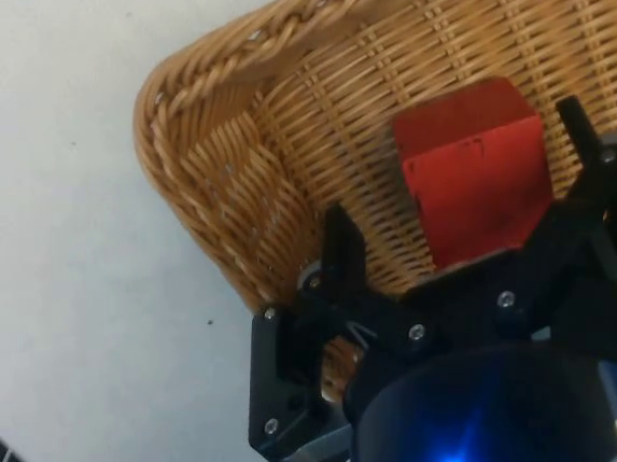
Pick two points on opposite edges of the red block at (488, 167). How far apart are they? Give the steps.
Actual span ~ 4.8 cm
Opposite edges: (410, 190), (544, 151)
Span in pixels = sqrt((544 - 410)**2 + (190 - 151)**2) = 140 px
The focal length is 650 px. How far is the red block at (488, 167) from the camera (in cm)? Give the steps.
Distance = focal length * actual span / span in pixels = 650 * 4.8 / 140 = 22.3 cm
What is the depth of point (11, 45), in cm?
27.5
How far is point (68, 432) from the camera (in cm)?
39.9
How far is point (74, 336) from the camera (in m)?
0.36
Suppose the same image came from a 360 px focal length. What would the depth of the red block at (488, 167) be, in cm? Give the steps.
Distance = focal length * actual span / span in pixels = 360 * 4.8 / 140 = 12.3 cm
